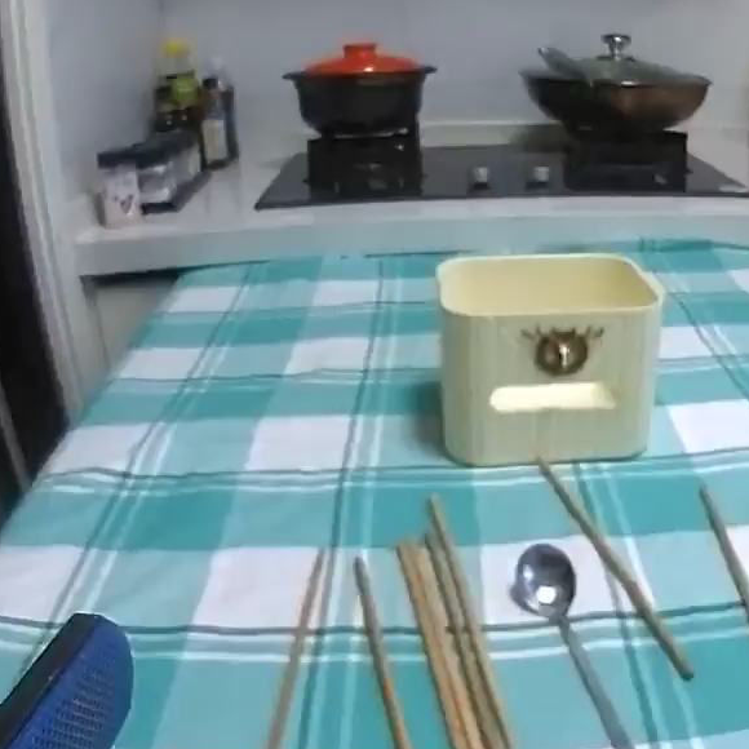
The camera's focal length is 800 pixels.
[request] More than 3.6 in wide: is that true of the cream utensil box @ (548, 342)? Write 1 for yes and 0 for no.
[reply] 1
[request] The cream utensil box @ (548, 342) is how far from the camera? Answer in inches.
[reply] 21.5 in
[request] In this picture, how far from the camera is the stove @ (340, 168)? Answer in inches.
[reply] 47.0 in
